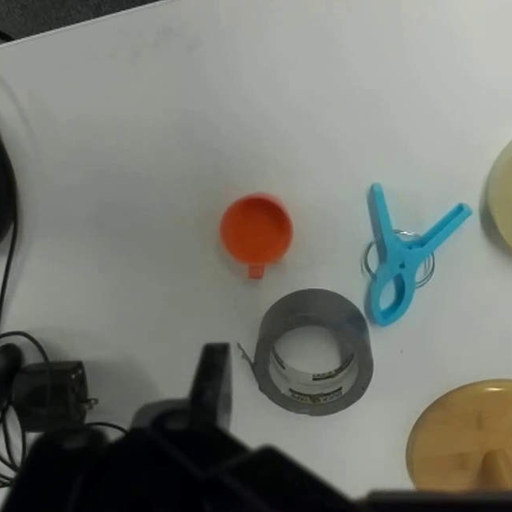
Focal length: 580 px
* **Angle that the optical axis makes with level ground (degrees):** 69
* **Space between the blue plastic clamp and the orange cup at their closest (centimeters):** 6.4
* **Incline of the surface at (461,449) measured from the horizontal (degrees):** 1
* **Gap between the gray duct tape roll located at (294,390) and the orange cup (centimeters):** 3.4
